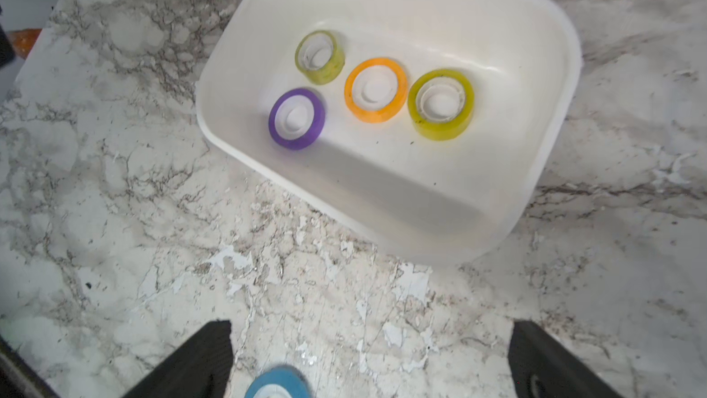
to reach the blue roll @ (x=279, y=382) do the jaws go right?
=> no
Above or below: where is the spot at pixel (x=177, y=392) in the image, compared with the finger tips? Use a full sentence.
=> The spot at pixel (x=177, y=392) appears below the finger tips in the image.
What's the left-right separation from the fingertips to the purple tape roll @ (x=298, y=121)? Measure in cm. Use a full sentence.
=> I need to move sideways to line up with the purple tape roll @ (x=298, y=121), and the move is 6.1 centimetres left.
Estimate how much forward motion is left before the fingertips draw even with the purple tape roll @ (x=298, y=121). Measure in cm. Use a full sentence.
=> In the gripper's forward direction, the gap from the tips to the purple tape roll @ (x=298, y=121) measures 20.4 centimetres.
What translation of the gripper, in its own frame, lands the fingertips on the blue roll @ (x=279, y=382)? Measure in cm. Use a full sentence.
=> The TCP reaches the blue roll @ (x=279, y=382) after a tool-frame translation of 6.1 centimetres left, 14.0 centimetres down and 7.0 centimetres forward.
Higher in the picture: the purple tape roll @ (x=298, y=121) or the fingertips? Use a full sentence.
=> In the picture, the purple tape roll @ (x=298, y=121) appears higher than the fingertips.
